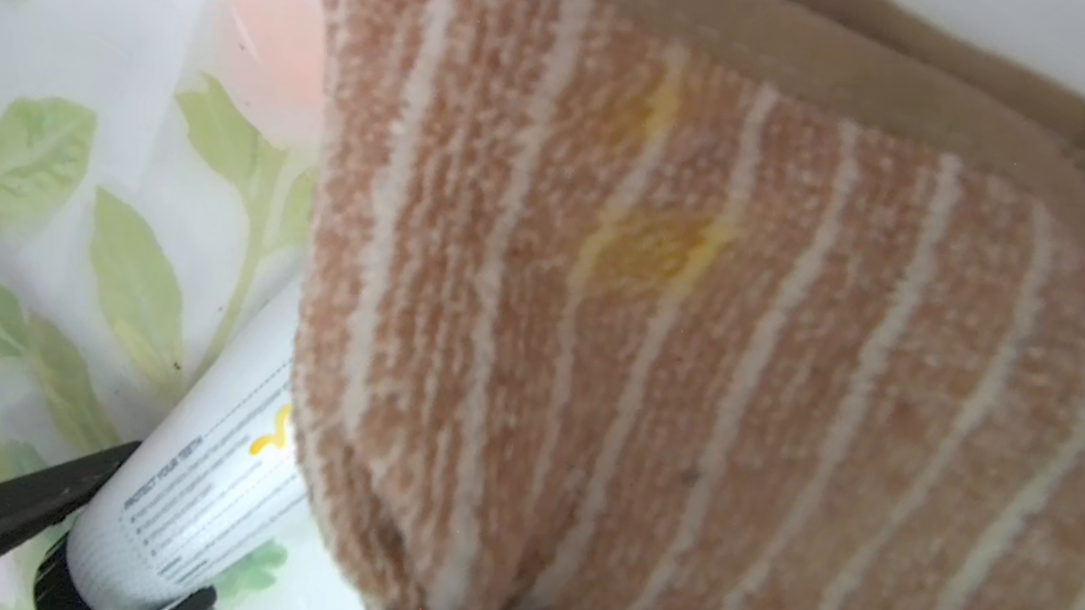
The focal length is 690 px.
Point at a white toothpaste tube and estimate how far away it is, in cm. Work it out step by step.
Pixel: (207, 487)
Opposite edges: (150, 435), (266, 537)
Size in pixels = sqrt((266 - 150)^2 + (537 - 435)^2) = 154 px
Actual size: about 3.6 cm
Distance = focal length * actual size / size in pixels = 690 * 3.6 / 154 = 16.1 cm
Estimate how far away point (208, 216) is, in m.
0.167
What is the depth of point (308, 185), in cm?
15.7
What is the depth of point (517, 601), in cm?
8.7
